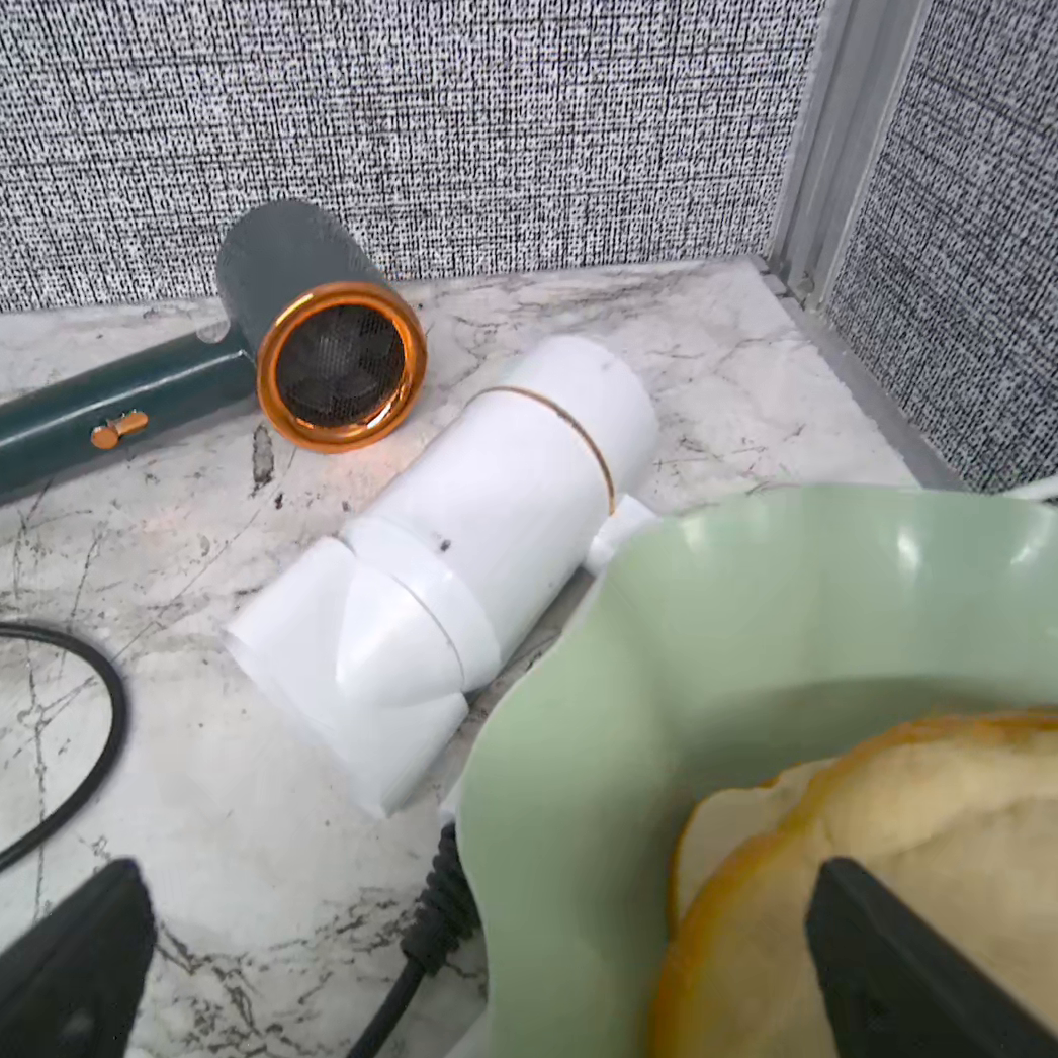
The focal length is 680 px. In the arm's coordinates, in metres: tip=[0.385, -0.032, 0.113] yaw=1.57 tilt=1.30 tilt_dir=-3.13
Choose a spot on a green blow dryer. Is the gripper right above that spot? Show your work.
Green blow dryer: at (324, 346)
Going straight down, the gripper lands at: (493, 991)
Gap right in the picture ≈ -0.075 m
Gap up in the picture ≈ 0.234 m
Picture right, in the arm's axes = (cos(yaw), sin(yaw)) = (cos(1.57), sin(1.57)) = (0.001, 1.000)
Picture up, in the arm's axes = (-sin(yaw), cos(yaw)) = (-1.000, 0.001)
Move = gap right × picture right + gap up × picture up = -0.075 × (0.001, 1.000) + 0.234 × (-1.000, 0.001) = (-0.234, -0.075) m
New position = tip + move = (0.385, -0.032) + (-0.234, -0.075) = (0.151, -0.107) m
Length of the move = √((-0.234)² + (-0.075)²) = 0.246 m
Lined up (within 0.02 m)? 0.246 ≥ 0.02, so no
